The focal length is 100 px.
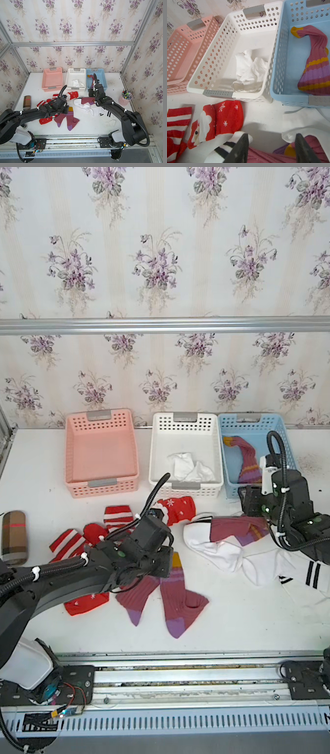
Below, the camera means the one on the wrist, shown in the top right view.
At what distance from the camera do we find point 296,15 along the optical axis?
308mm

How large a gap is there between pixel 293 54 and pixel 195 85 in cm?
28.4

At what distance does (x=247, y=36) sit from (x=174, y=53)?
0.323 meters

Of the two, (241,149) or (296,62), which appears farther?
(296,62)

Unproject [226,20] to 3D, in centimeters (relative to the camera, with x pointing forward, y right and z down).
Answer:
(39.1, -7.5, -20.4)

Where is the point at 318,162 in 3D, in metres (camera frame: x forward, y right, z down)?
(0.056, 0.042, 0.046)

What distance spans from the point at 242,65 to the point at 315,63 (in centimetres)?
19.9

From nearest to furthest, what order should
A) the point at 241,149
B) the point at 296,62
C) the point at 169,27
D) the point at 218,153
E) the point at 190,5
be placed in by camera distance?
the point at 241,149 < the point at 218,153 < the point at 296,62 < the point at 190,5 < the point at 169,27

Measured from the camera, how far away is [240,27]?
42.8cm

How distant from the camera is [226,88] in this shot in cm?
34.7

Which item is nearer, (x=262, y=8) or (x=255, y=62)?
(x=255, y=62)

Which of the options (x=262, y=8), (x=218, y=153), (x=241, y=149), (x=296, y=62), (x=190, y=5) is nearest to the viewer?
(x=241, y=149)

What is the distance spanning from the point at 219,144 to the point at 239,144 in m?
0.229

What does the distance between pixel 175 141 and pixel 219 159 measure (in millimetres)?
180

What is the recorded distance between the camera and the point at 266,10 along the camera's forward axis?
0.335 metres

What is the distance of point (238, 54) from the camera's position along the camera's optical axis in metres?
0.333

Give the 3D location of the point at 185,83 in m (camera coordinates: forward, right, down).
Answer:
(0.339, -0.173, 0.004)

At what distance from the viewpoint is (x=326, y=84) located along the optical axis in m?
0.183

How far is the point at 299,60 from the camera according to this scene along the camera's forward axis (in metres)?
0.271

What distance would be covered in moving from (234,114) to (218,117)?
4.4 centimetres

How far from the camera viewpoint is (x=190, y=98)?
0.406 m

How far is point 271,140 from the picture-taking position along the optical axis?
221 millimetres
